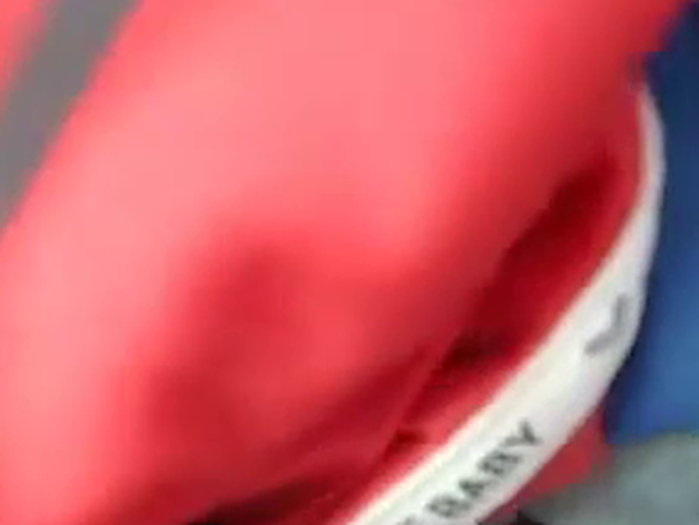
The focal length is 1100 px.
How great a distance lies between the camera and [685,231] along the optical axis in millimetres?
102

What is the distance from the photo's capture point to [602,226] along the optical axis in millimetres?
87

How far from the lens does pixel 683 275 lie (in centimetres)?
10.3

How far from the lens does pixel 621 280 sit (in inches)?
3.44

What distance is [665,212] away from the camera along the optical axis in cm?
10.2

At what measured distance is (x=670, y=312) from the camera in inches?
4.07

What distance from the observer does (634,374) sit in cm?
10.6
